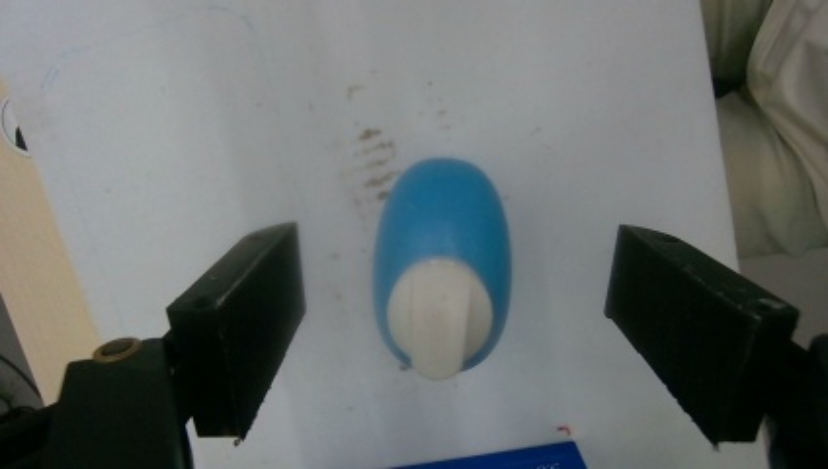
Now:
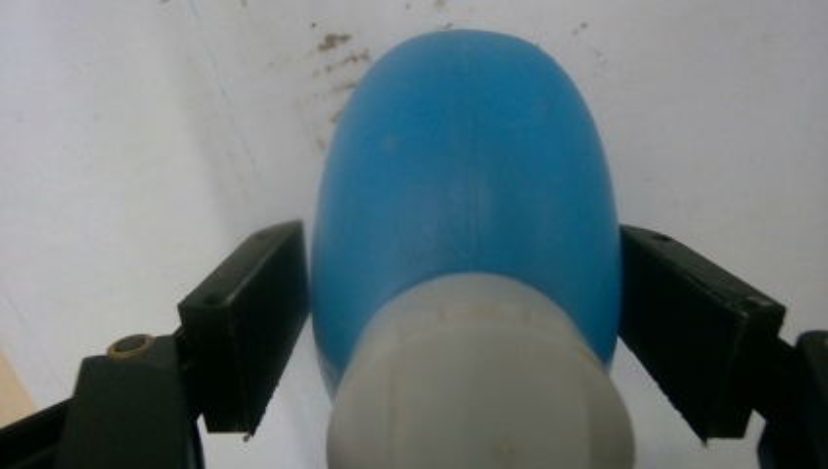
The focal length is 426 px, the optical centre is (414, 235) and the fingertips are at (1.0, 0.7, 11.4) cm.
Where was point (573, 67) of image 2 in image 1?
[530, 156]
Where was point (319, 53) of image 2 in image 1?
[359, 141]
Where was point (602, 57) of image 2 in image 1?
[551, 150]
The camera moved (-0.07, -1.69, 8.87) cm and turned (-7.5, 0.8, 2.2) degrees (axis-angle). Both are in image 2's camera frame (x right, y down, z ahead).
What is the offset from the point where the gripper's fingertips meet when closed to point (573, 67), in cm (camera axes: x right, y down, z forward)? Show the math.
In image 1: (530, 156)
Lens distortion: small
With the camera's turn undone = (530, 156) rotated by (7.5, -0.8, -2.2) degrees = (523, 92)
Disparity in x = 523 − 573 = -50 px
Pixels from centre = 523 − 414 = 109 px
Depth = (focal length × move right − pixels from centre × move ahead) / disparity = (426 × (-0.07) − 109 × 8.87) / (-50) = (-29.82 − 966.83) / (-50) = -996.65 / (-50) = 19.9 cm
Right of the camera = (x − centre x) × depth / focal length = (573 − 414) × 19.9 / 426 = 7.4 cm
Down from the camera = (y − centre y) × depth / focal length = (67 − 235) × 19.9 / 426 = -7.8 cm
From the fingertips = (right, down, depth) − fingertips = (7.4, -7.8, 19.9) − (1.0, 0.7, 11.4) = (6.4, -8.5, 8.5) cm
Would closing now pinch that exact spot? no
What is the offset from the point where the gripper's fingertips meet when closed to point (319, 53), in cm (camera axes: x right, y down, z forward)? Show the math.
In image 1: (359, 141)
Lens distortion: small
With the camera's turn undone = (359, 141) rotated by (7.5, -0.8, -2.2) degrees = (346, 83)
Disparity in y = 83 − 53 = 30 px
Pixels from centre = 83 − 235 = -152 px
Depth = (focal length × move down − pixels from centre × move ahead) / disparity = (426 × (-1.69) − (-152) × 8.87) / 30 = (-719.94 − (-1348.24)) / 30 = 628.3 / 30 = 20.9 cm
Right of the camera = (x − centre x) × depth / focal length = (319 − 414) × 20.9 / 426 = -4.7 cm
Down from the camera = (y − centre y) × depth / focal length = (53 − 235) × 20.9 / 426 = -8.9 cm
From the fingertips = (right, down, depth) − fingertips = (-4.7, -8.9, 20.9) − (1.0, 0.7, 11.4) = (-5.7, -9.6, 9.5) cm
Would closing now pinch that exact spot? no
